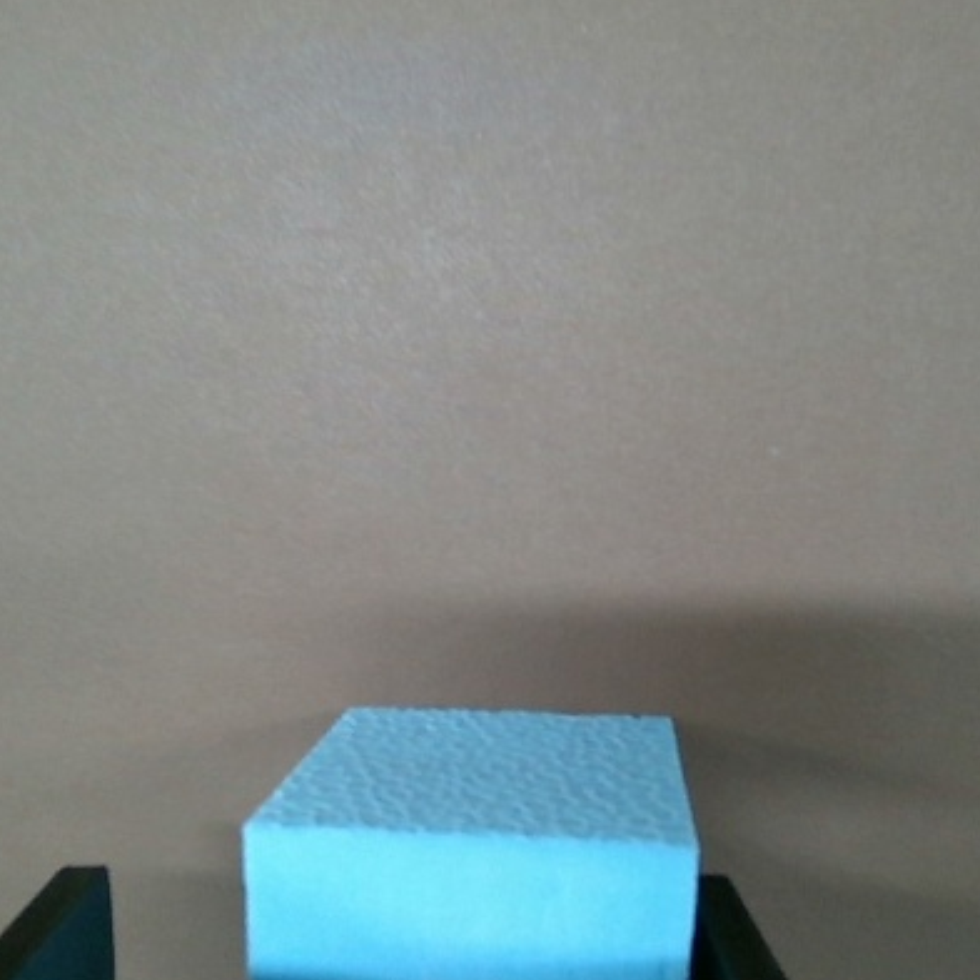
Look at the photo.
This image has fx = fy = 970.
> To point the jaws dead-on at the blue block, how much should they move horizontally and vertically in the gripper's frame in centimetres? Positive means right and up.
(+1.1, +2.1)
